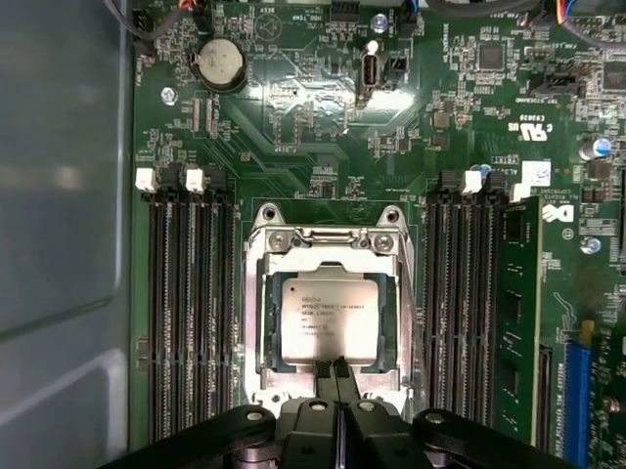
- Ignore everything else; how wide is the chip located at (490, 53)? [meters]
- It measures about 0.011m.
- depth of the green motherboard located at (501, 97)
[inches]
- The camera is 6.9in from the green motherboard located at (501, 97).
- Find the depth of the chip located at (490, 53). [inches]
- I'd say 6.9in.
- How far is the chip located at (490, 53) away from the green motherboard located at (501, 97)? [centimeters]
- The distance is about 2.1cm.
